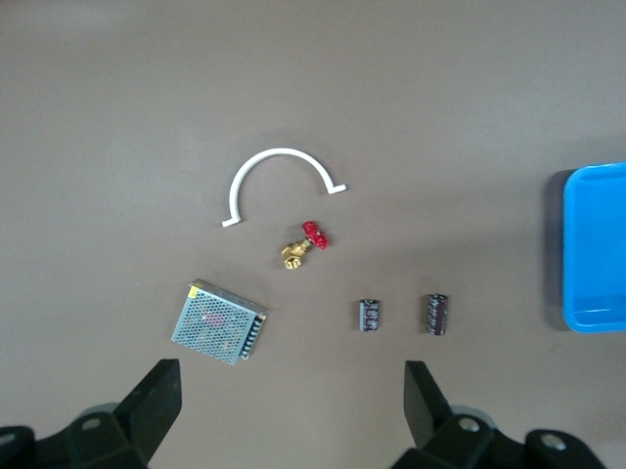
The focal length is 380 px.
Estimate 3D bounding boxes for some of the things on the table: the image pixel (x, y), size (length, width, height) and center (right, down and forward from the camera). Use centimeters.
white curved handle: [235, 187], [19.6, 9.2, 2.2], [-5.8, -8.5, 59.3] cm
brass valve: [292, 253], [7.7, 4.7, 4.1], [-1.8, 1.6, 59.6] cm
metal power supply: [214, 321], [12.6, 11.3, 3.7], [-15.0, 14.4, 61.9] cm

